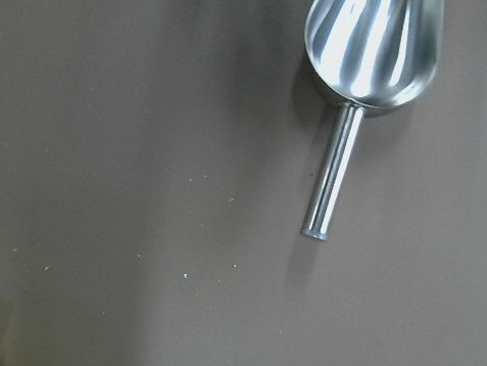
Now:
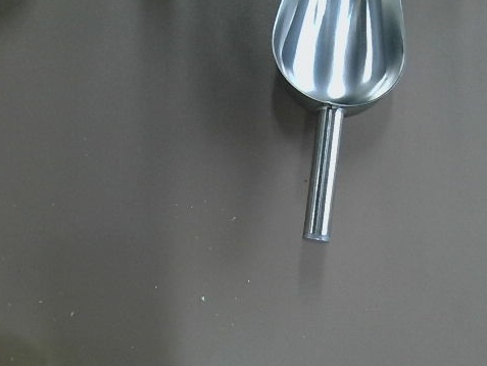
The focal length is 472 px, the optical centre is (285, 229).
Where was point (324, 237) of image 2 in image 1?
[322, 236]
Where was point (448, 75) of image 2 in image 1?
[473, 95]
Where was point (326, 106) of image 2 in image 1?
[348, 103]
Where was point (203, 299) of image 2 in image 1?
[185, 276]
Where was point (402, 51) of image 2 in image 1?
[434, 62]
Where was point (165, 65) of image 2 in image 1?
[189, 29]
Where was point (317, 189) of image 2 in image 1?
[323, 185]
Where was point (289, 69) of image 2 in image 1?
[317, 57]
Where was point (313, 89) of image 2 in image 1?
[338, 83]
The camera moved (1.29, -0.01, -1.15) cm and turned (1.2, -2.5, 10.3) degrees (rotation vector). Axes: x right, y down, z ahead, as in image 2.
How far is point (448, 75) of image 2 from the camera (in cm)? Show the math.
Match in image 1: (473, 95)
Lens distortion: small
With the camera's turn undone = (473, 95) rotated by (-1.2, 2.5, -10.3) degrees = (469, 70)
Parallax in x = 469 − 448 = 21 px
Pixels from centre = 469 − 285 = 184 px
Depth = (focal length × move right − pixels from centre × move ahead) / parallax = (472 × 1.29 − 184 × (-1.15)) / 21 = (608.88 − (-211.6)) / 21 = 820.48 / 21 = 39.1 cm
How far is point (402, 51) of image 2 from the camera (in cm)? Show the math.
Match in image 1: (434, 62)
Lens distortion: small
With the camera's turn undone = (434, 62) rotated by (-1.2, 2.5, -10.3) degrees = (424, 45)
Parallax in x = 424 − 402 = 22 px
Pixels from centre = 424 − 285 = 139 px
Depth = (focal length × move right − pixels from centre × move ahead) / parallax = (472 × 1.29 − 139 × (-1.15)) / 22 = (608.88 − (-159.85)) / 22 = 768.73 / 22 = 34.9 cm
